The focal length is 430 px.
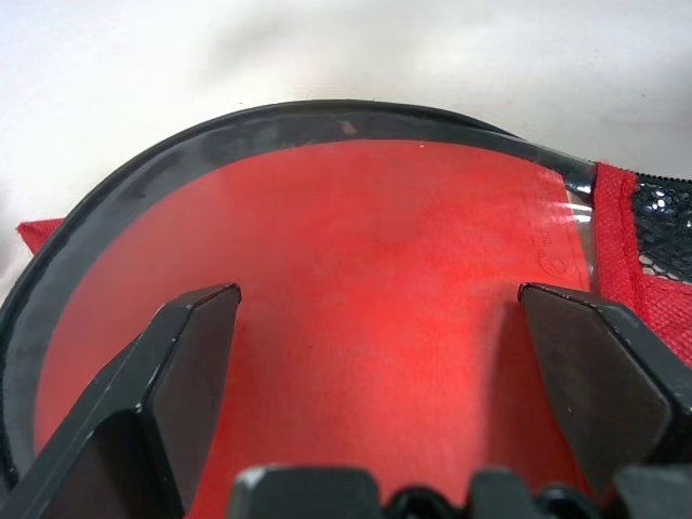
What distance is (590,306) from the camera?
7.7 centimetres

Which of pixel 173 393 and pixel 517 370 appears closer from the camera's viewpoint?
pixel 173 393

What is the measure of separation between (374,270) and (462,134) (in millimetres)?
56

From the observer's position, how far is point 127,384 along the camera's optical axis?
61 millimetres

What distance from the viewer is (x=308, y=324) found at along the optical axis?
4.34 inches

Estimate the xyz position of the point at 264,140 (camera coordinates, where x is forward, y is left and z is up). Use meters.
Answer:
(0.148, 0.030, 0.043)

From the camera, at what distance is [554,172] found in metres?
0.13

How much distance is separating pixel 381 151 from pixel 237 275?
6.1 cm

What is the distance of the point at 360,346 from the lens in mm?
106

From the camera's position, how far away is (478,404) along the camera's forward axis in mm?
96

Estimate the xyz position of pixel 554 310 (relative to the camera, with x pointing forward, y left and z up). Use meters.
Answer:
(0.091, -0.044, -0.010)

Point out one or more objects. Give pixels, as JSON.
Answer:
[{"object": "black mesh pocket", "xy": [662, 214]}]

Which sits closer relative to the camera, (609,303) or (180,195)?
(609,303)

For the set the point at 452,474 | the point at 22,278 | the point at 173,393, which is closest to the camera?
the point at 173,393

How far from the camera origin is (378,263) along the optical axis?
118mm

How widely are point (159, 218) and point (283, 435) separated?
8.1 cm

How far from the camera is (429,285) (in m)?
0.11

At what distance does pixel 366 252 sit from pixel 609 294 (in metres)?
0.06
